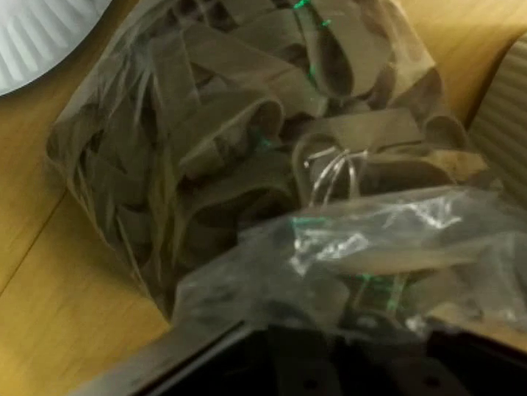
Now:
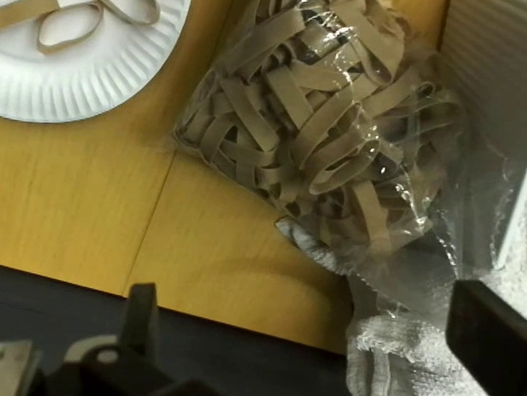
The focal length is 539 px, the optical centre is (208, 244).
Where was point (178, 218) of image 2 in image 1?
[51, 286]
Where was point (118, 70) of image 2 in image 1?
out of view
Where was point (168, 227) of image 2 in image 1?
[35, 294]
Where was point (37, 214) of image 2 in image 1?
out of view
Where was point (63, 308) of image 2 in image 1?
out of view
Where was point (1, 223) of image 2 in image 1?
out of view
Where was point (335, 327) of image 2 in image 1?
out of view
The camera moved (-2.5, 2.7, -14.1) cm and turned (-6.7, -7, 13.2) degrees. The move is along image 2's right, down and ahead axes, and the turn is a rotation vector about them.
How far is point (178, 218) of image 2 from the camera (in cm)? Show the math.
Match in image 1: (51, 286)
Lens distortion: small
Corrected for the turn = (51, 286) rotated by (6.7, 7, -13.2) degrees = (127, 249)
Parallax in x = 127 - 178 = -51 px
Pixels from centre = 127 - 208 = -81 px
Depth = (focal length * move right - pixels from centre * move ahead) / parallax = (539 * (-2.5) - (-81) * (-14.1)) / (-51) = (-1347.5 - 1142.1) / (-51) = -2489.6 / (-51) = 48.8 cm
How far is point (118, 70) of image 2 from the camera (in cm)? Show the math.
Match in image 1: out of view, so can't triangulate
Estimated depth ~ 40.0 cm
